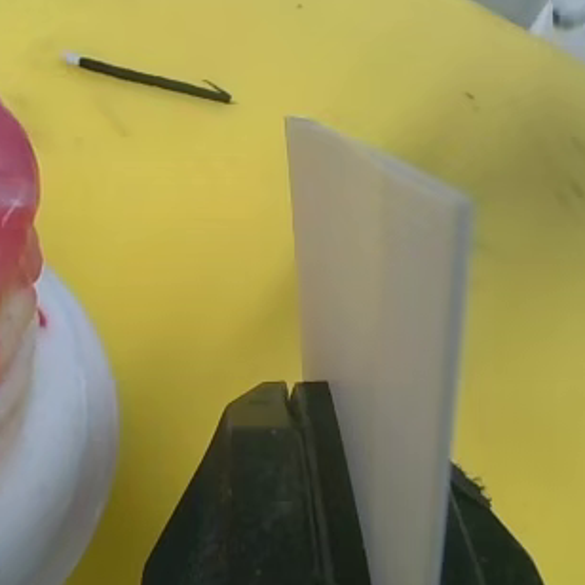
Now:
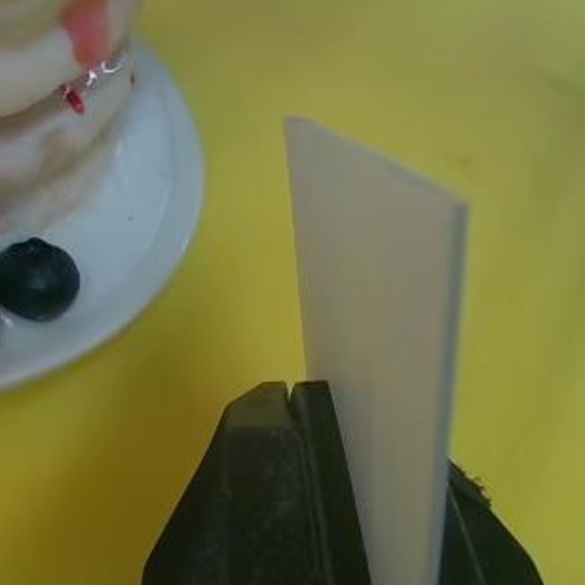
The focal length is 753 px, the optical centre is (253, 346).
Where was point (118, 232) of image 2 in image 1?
[27, 508]
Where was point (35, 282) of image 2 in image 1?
out of view
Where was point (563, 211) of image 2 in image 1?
[485, 387]
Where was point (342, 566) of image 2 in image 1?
on the gripper
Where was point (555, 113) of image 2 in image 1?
[475, 276]
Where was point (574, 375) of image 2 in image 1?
hidden
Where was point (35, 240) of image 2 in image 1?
out of view
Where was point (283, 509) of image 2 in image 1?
on the gripper
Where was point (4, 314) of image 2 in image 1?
out of view
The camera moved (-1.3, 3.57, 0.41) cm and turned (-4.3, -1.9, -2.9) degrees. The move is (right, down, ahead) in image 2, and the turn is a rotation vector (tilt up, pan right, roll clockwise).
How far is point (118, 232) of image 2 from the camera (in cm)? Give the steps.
Match in image 1: (27, 508)
Lens distortion: small
Corrected for the turn = (27, 508) rotated by (4.3, 1.9, 2.9) degrees = (50, 438)
Disparity in y = 438 − 232 = 206 px
Pixels from centre = 438 − 346 = 92 px
Depth = (focal length × move down − pixels from centre × move ahead) ÷ disparity = (753 × 3.57 − 92 × 0.41) ÷ 206 = (2688.21 − 37.72) ÷ 206 = 2650.49 ÷ 206 = 12.9 cm
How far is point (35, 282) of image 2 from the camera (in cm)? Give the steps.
Match in image 1: out of view, so can't triangulate
Depth ≈ 10.8 cm
